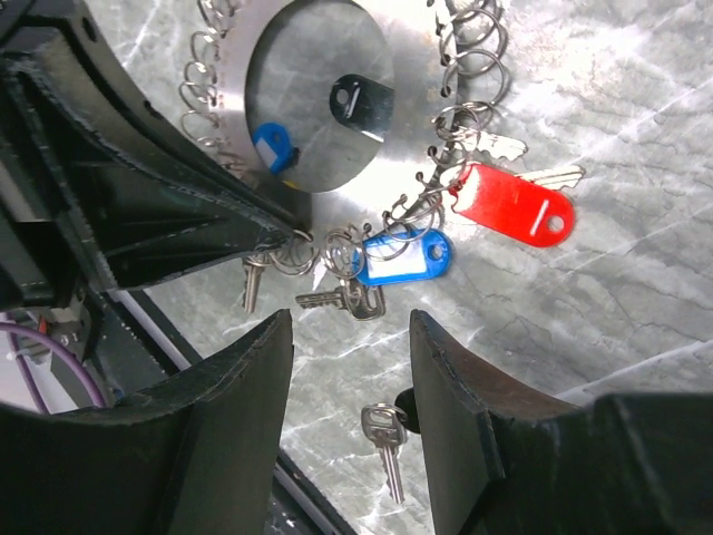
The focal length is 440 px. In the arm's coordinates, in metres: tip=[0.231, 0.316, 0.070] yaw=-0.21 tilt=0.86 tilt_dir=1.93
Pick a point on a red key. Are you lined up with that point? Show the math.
Red key: at (524, 211)
Going straight down, the gripper lands at: (422, 287)
Offset right in the image: about 0.043 m
Offset up in the image: about 0.036 m
Image right, in the arm's axes = (cos(yaw), sin(yaw)) = (cos(-0.21), sin(-0.21)) = (0.978, -0.208)
Image up, in the arm's axes = (-sin(yaw), cos(yaw)) = (0.208, 0.978)
Move = offset right * image right + offset up * image up = 0.043 * (0.978, -0.208) + 0.036 * (0.208, 0.978) = (0.050, 0.026) m
Target = tip + move = (0.231, 0.316) + (0.050, 0.026) = (0.281, 0.342) m
Length of the move = sqrt(0.050^2 + 0.026^2) = 0.056 m
Lined up (within 0.02 m)? 0.056 >= 0.02, so no
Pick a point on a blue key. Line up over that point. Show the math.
Blue key: at (271, 139)
Going straight down, the gripper lands at: (422, 287)
Offset right in the image: about -0.083 m
Offset up in the image: about 0.068 m
Image right, in the arm's axes = (cos(yaw), sin(yaw)) = (cos(-0.21), sin(-0.21)) = (0.978, -0.208)
Image up, in the arm's axes = (-sin(yaw), cos(yaw)) = (0.208, 0.978)
Move = offset right * image right + offset up * image up = -0.083 * (0.978, -0.208) + 0.068 * (0.208, 0.978) = (-0.067, 0.084) m
Target = tip + move = (0.231, 0.316) + (-0.067, 0.084) = (0.164, 0.400) m
Length of the move = sqrt((-0.067)^2 + 0.084^2) = 0.107 m
Already lined up (within 0.02 m)? 0.107 >= 0.02, so no
